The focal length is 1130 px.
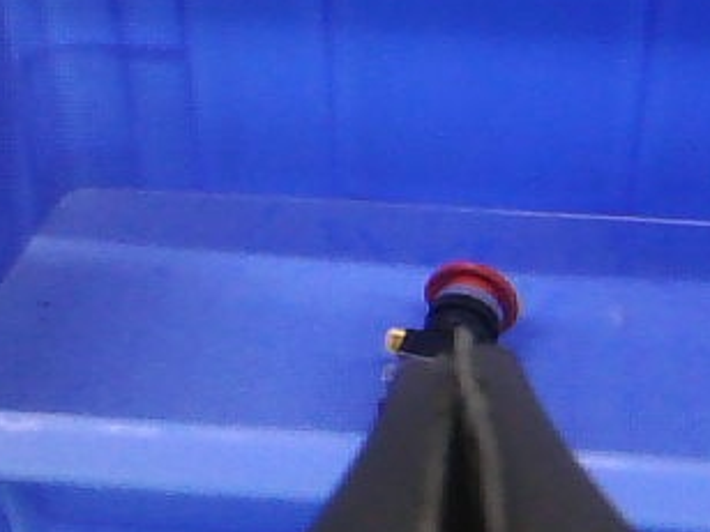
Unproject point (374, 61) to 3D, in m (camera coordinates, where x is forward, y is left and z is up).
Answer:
(0.494, -0.008, 0.090)

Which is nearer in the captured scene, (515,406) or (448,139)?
(515,406)

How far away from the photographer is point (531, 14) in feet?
1.539

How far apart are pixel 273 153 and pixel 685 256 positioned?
195 mm

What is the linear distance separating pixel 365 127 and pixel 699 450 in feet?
0.666

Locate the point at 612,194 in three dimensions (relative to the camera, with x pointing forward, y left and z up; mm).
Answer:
(518, -119, 32)

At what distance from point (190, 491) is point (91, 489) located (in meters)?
0.027

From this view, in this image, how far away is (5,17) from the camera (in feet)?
1.584

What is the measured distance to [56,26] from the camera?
0.506 m

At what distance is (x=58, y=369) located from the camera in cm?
45.9

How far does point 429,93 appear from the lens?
49.9 centimetres

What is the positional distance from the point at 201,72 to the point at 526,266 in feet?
0.556

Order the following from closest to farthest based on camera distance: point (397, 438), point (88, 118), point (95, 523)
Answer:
point (397, 438) → point (95, 523) → point (88, 118)

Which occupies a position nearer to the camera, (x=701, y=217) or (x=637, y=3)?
(x=637, y=3)

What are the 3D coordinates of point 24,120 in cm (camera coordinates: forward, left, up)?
(50.9, 14.5, 6.4)

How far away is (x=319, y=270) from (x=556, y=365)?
0.115 metres

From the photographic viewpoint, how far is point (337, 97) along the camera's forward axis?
50.8 centimetres

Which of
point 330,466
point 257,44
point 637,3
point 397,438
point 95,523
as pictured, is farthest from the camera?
point 257,44

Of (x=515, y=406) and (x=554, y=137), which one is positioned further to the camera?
(x=554, y=137)

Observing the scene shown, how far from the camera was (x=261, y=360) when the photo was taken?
46.1 cm

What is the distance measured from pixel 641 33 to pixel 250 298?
0.660ft

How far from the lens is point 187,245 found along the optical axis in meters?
0.521

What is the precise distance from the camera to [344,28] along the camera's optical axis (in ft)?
1.595
